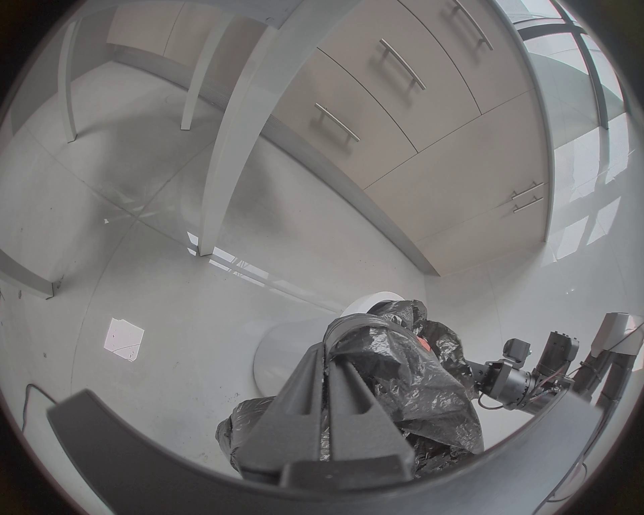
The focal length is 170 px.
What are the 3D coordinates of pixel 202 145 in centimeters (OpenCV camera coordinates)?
(-31.9, -30.5, 35.5)

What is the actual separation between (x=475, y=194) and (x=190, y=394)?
93.9 centimetres

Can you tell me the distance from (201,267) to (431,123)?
65.0cm

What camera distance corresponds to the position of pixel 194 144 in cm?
33.8

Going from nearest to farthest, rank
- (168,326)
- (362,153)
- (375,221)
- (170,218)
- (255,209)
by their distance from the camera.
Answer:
(168,326) → (170,218) → (255,209) → (362,153) → (375,221)

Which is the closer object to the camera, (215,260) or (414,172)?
(215,260)

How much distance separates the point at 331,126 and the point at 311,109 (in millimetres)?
75

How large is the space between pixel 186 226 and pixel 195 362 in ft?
0.845

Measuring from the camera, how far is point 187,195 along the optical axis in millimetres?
306

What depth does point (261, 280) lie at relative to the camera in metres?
0.364

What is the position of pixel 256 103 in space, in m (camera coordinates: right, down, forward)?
(-0.046, -0.108, 0.091)

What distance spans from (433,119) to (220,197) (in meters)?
0.533

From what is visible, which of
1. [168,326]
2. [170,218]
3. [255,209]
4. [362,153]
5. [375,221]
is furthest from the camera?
[375,221]

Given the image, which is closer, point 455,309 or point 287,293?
point 287,293

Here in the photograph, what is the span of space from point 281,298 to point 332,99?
20.43 inches

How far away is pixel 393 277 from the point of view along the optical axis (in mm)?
761

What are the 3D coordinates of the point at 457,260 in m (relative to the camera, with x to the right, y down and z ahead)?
(0.732, 0.012, 0.796)

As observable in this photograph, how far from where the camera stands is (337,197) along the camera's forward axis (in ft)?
2.196

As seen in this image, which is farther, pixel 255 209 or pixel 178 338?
pixel 255 209

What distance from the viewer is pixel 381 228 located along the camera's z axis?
808 mm

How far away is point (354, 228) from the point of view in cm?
67.2

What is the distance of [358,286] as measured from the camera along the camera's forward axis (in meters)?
0.574

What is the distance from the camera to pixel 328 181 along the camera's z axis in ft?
2.124
